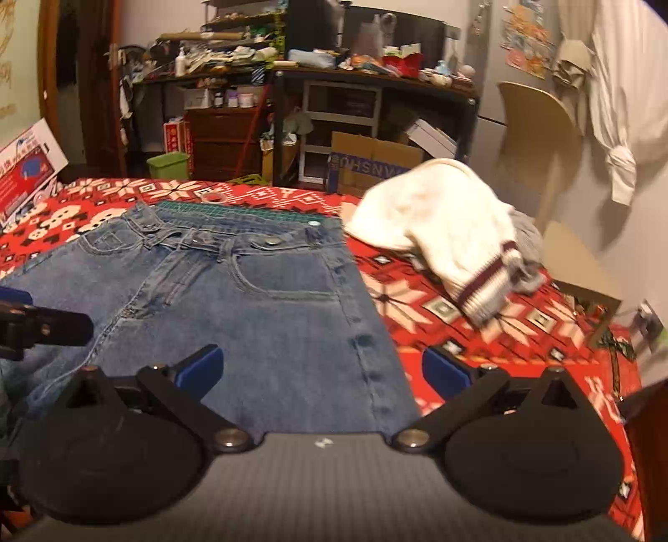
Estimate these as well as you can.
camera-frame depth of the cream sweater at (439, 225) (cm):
33.8
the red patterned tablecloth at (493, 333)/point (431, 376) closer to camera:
point (431, 376)
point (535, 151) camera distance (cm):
42.5
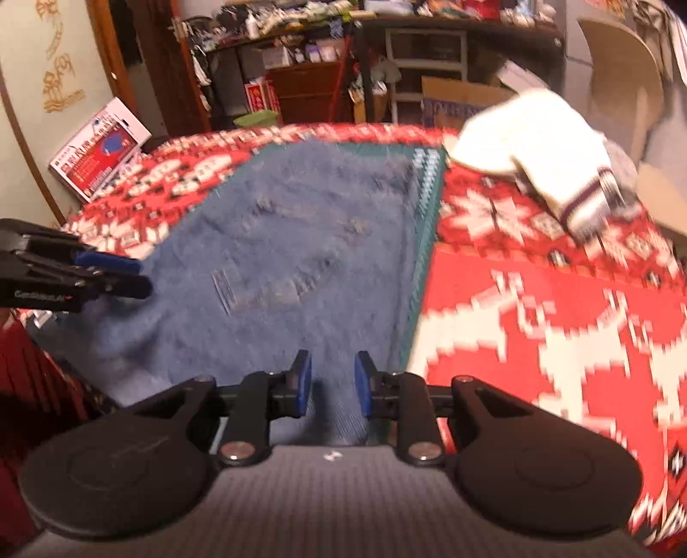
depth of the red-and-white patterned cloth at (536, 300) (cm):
21.3
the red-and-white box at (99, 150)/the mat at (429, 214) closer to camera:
mat
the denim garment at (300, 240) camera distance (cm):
26.9
